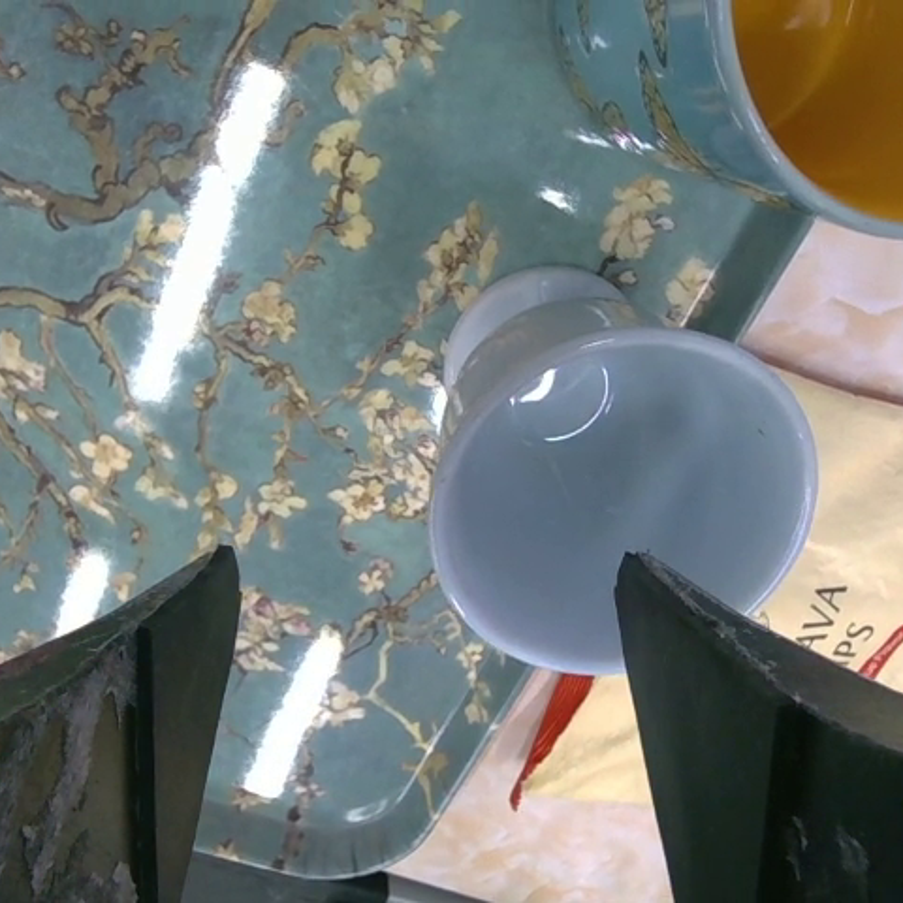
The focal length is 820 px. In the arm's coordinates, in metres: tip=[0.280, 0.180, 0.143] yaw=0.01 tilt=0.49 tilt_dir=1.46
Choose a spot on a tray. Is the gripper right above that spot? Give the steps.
Tray: at (81, 243)
Where the gripper would land: (423, 513)
Error right in the image ≈ -0.096 m
Error up in the image ≈ 0.043 m
Image right, in the arm's axes = (cos(yaw), sin(yaw)) = (cos(0.01), sin(0.01)) = (1.000, 0.010)
Image up, in the arm's axes = (-sin(yaw), cos(yaw)) = (-0.010, 1.000)
Move = error right · image right + error up · image up = -0.096 · (1.000, 0.010) + 0.043 · (-0.010, 1.000) = (-0.096, 0.042) m
New position = tip + move = (0.280, 0.180) + (-0.096, 0.042) = (0.184, 0.222) m
Length of the move = √((-0.096)² + 0.042²) = 0.105 m
Lined up (within 0.02 m)? 0.105 ≥ 0.02, so no
